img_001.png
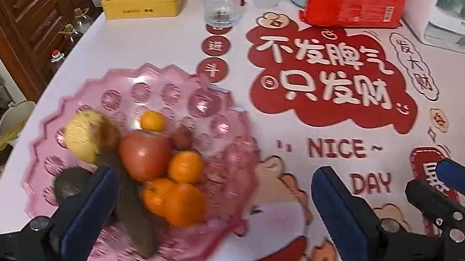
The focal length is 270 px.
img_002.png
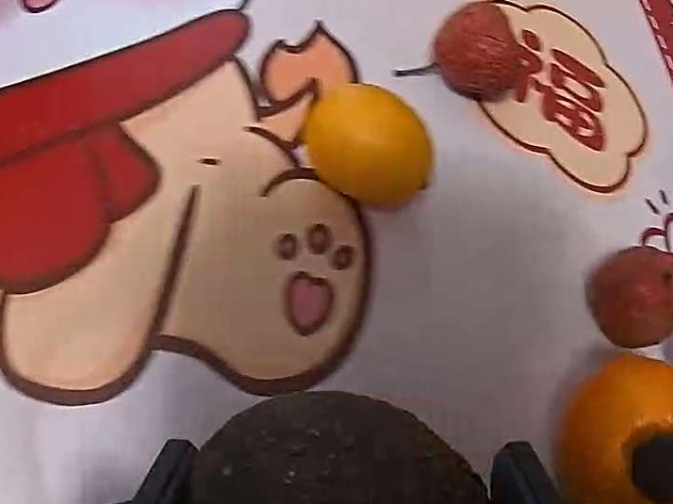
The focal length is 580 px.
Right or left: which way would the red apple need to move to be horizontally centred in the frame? Left
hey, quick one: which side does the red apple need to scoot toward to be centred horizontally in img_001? Right
